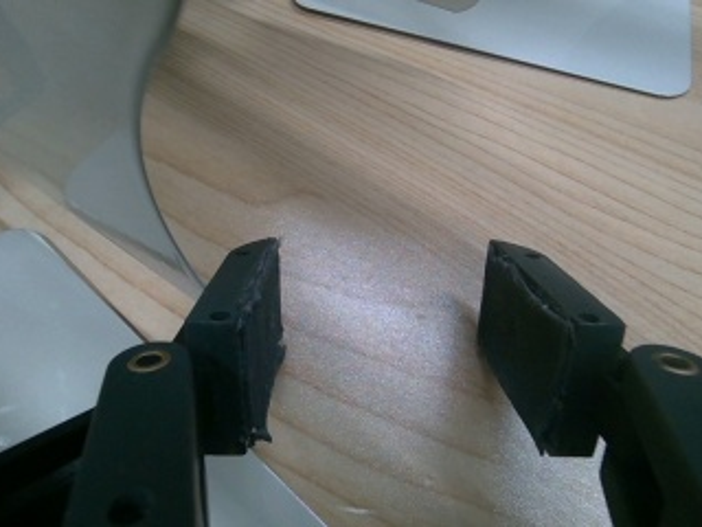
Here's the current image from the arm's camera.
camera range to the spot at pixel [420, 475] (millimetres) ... 95
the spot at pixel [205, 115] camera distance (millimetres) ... 142
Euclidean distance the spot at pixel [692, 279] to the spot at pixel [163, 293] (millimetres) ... 129
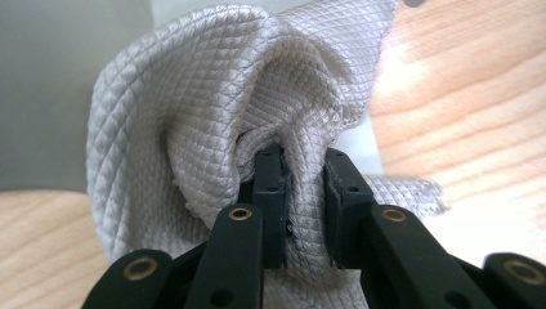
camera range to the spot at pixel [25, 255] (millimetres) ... 112
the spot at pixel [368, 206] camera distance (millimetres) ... 75
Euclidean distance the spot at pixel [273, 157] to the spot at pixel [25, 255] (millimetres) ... 109
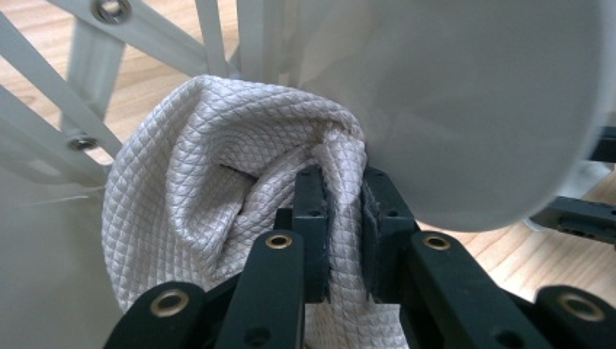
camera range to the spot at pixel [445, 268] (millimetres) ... 63
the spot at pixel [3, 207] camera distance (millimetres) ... 154
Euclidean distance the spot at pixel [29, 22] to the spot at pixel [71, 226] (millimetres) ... 132
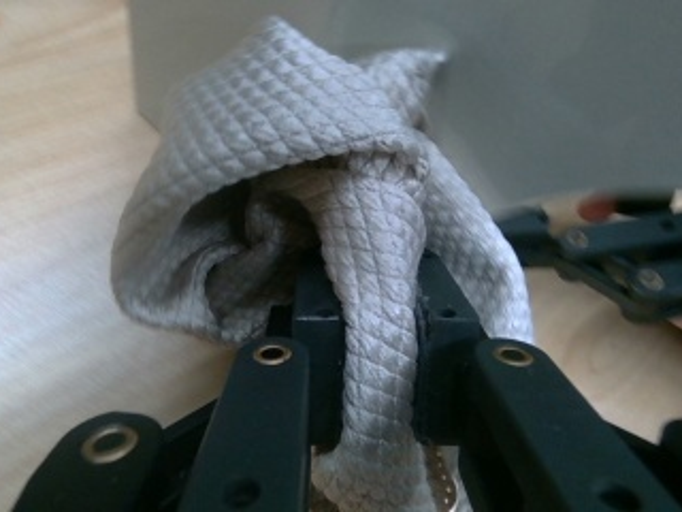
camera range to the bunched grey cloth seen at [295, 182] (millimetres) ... 84
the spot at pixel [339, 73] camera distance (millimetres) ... 78
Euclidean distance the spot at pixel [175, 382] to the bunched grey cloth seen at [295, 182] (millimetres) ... 79
